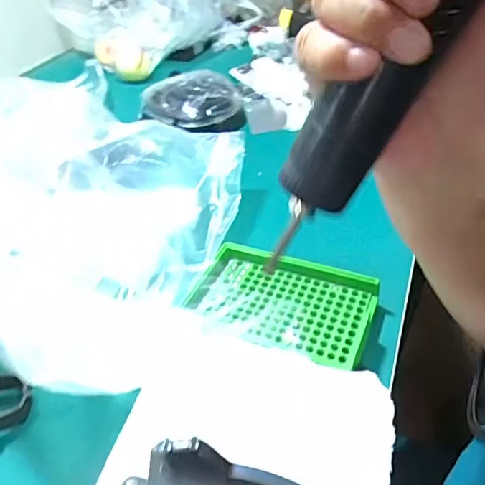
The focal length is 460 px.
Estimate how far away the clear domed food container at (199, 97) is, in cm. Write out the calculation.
Edges: (141, 102), (242, 100)
Real size ≈ 14.0 cm
Size in pixels = √((242 − 141)² + (102 − 100)²) = 101 px
Distance from the camera = focal length × real size ÷ size in pixels = 460 × 14.0 ÷ 101 = 63.8 cm
